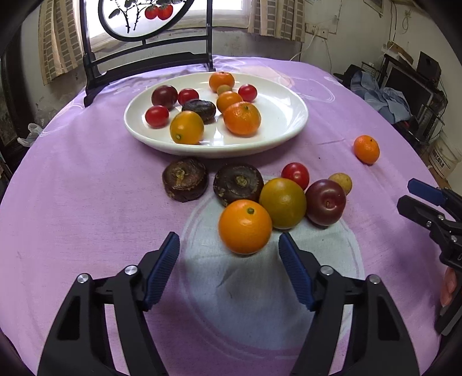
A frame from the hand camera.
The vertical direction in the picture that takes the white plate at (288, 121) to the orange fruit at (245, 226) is down.
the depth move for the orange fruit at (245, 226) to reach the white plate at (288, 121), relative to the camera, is farther
